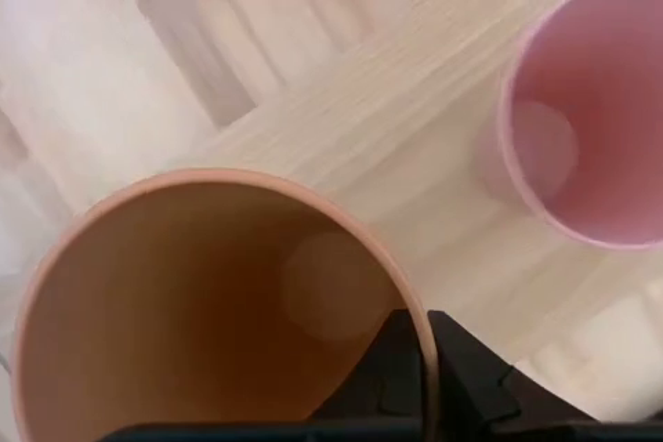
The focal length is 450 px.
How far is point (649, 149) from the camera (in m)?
0.18
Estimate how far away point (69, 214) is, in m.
0.29
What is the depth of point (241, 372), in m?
0.15
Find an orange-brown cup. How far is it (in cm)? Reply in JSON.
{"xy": [218, 289], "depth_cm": 14.4}
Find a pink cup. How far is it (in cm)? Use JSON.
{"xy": [627, 144], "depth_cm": 19.7}
